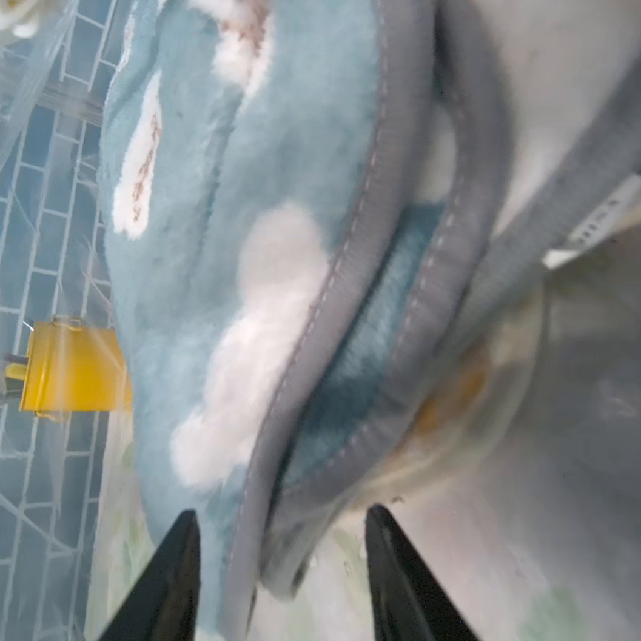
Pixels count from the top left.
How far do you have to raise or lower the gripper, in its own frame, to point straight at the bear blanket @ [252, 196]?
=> 61 millimetres up.
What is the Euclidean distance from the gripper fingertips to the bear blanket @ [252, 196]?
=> 72 millimetres.
